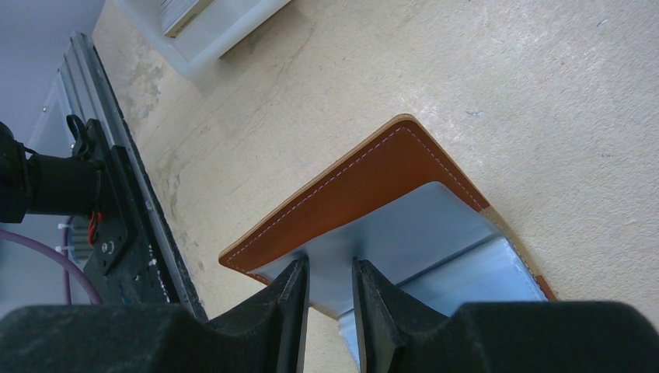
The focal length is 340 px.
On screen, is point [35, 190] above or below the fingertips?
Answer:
above
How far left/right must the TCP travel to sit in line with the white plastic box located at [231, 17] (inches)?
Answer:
left: 2.9
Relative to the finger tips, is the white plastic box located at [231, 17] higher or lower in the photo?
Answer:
higher
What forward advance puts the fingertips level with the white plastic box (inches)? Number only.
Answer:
7.1
